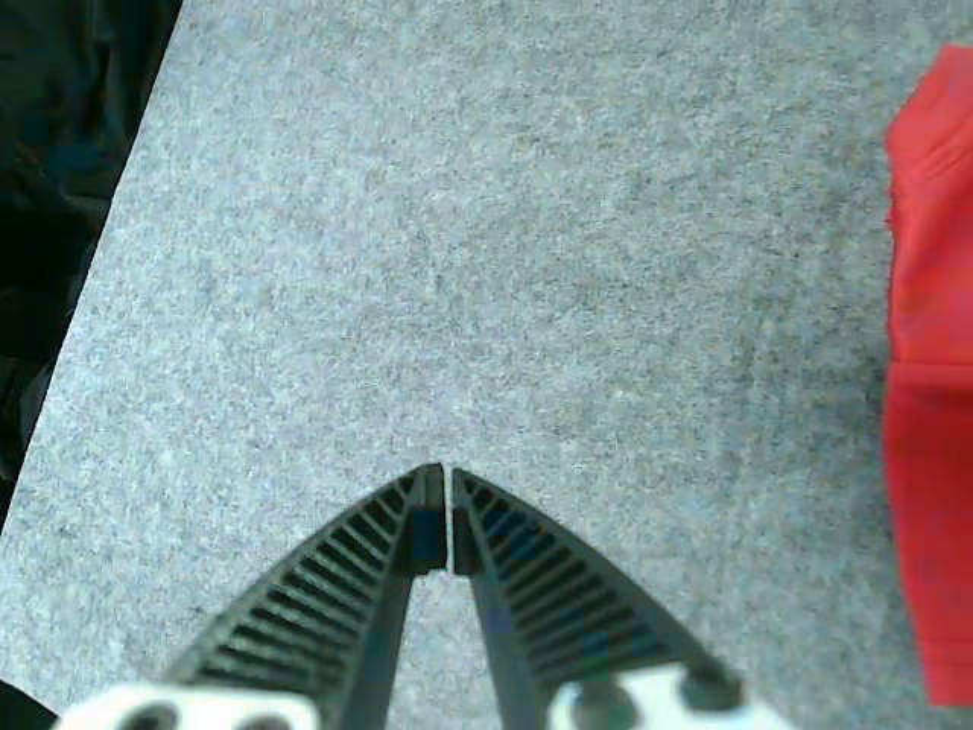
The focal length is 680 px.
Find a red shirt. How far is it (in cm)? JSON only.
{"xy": [928, 437], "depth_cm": 19.2}
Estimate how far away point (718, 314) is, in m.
0.26
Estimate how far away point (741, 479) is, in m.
0.24
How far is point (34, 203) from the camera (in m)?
0.73
